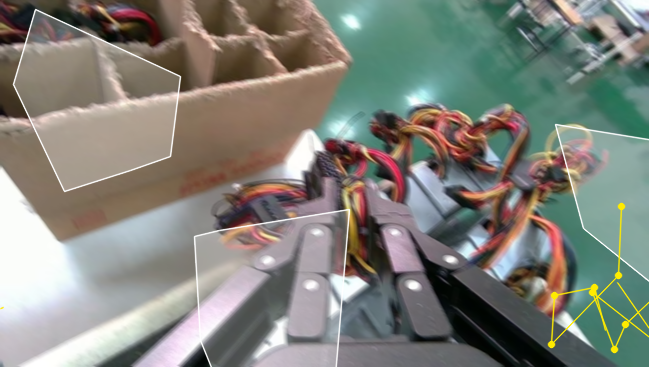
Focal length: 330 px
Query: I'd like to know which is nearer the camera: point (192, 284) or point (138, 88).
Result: point (192, 284)
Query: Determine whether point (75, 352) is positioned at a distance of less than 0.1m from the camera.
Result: No
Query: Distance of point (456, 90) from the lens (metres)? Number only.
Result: 2.248
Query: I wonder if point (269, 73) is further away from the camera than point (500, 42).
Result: No
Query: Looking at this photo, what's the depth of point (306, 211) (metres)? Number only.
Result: 0.127
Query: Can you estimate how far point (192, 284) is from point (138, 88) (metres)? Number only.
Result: 0.240
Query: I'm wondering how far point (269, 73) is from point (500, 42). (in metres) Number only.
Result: 3.045
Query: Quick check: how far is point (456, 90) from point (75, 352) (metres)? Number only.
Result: 2.396
